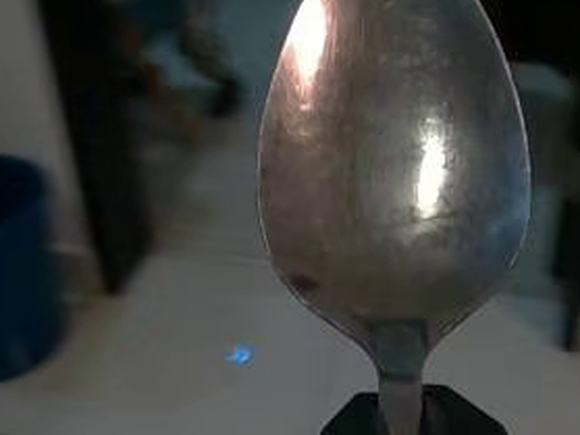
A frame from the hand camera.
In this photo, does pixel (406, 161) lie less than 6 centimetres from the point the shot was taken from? no
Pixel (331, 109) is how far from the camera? approx. 12.1 centimetres
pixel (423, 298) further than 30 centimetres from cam no
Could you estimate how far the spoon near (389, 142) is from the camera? approx. 11.9 centimetres
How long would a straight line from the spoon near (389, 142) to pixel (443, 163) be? approx. 0.8 centimetres
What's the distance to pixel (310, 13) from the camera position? approx. 12.7 centimetres
